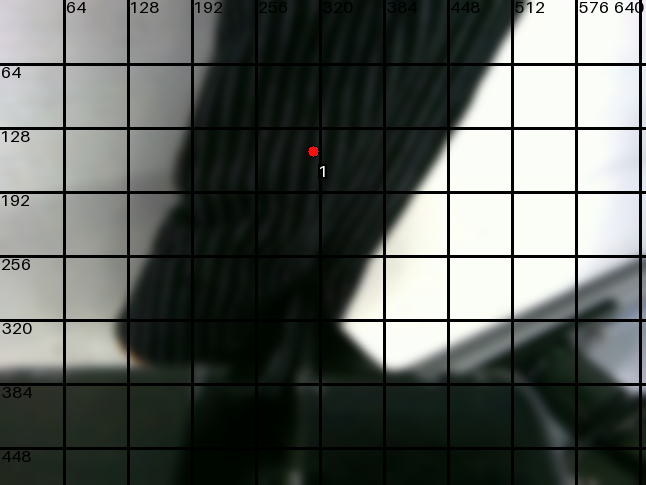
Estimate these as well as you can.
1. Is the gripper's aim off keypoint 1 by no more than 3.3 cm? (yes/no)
no
